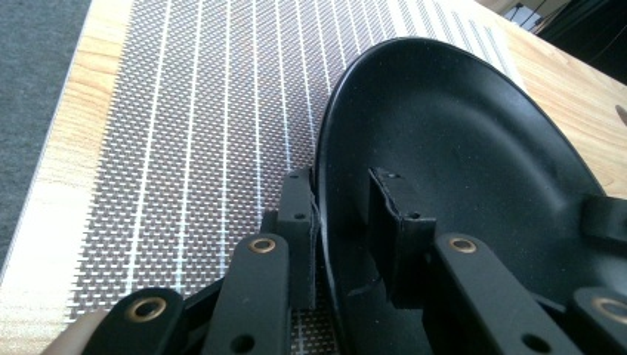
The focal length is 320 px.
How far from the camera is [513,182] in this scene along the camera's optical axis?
188mm

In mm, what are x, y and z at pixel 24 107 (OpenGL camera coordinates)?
(-640, 155, -707)

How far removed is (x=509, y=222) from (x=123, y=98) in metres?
0.19

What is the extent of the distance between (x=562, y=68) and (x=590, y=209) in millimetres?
260

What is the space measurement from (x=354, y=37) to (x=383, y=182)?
131 millimetres

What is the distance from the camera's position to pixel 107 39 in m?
0.12

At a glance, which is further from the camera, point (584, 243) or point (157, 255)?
point (584, 243)

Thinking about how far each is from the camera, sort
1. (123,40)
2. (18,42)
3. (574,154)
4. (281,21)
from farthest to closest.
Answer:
(18,42)
(574,154)
(281,21)
(123,40)

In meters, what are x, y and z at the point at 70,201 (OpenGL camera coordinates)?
(-0.069, -0.007, -0.091)

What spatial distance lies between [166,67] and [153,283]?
3.18 inches

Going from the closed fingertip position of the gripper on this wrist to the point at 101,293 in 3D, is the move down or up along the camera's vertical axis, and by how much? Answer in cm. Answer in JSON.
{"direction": "down", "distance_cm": 2.4}

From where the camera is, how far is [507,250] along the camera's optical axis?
0.17 metres

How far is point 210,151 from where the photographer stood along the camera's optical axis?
0.385 feet

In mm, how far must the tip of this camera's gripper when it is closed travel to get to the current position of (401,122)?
71

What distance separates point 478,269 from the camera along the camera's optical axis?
2.44 inches

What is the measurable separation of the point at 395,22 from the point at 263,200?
0.17 meters

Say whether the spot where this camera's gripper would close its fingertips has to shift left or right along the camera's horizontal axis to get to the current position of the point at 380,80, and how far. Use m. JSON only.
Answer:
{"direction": "right", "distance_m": 0.023}

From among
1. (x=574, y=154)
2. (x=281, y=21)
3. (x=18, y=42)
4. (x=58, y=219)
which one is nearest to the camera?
(x=58, y=219)

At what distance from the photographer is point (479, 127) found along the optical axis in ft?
0.63

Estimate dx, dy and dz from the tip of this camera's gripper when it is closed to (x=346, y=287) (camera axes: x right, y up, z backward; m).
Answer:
(0.000, -0.024, 0.022)

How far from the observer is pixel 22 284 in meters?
0.08

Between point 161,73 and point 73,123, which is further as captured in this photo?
point 161,73

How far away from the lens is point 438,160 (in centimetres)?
16.9

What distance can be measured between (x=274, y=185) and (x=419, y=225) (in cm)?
6.4

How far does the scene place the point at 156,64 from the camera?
0.401 ft

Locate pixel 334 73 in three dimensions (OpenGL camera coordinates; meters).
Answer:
(0.012, 0.055, -0.170)

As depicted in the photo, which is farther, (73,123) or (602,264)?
(602,264)
